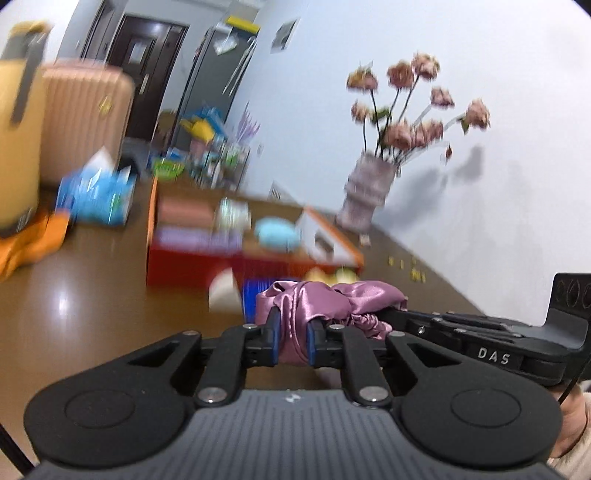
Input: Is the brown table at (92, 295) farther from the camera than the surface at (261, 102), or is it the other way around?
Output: surface at (261, 102)
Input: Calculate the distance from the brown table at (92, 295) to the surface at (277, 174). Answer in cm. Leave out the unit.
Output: 159
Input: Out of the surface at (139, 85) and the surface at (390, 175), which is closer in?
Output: surface at (390, 175)
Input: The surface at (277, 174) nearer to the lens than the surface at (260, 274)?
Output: No
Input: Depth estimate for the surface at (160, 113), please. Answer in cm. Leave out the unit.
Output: 366
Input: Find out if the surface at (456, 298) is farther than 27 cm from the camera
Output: Yes
